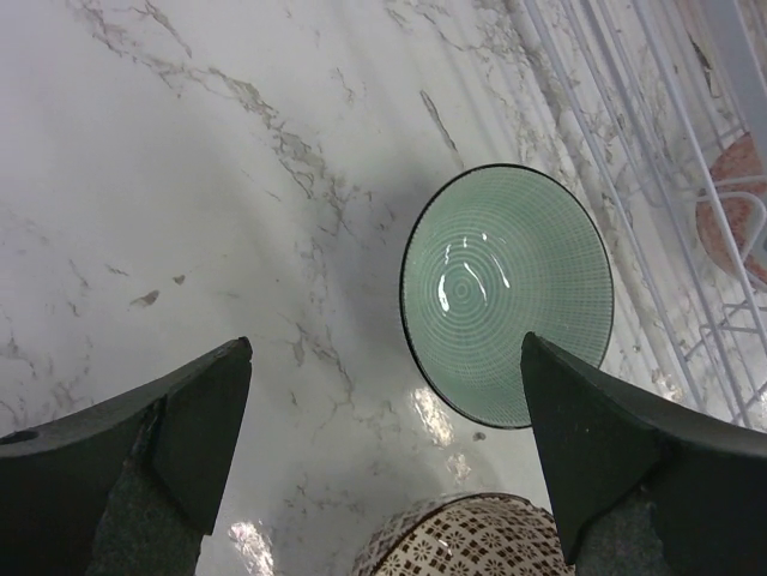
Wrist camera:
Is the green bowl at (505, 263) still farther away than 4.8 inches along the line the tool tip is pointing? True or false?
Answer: false
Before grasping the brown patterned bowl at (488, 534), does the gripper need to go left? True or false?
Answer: false
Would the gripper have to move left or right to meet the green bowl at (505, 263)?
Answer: Right, as far as I can tell.
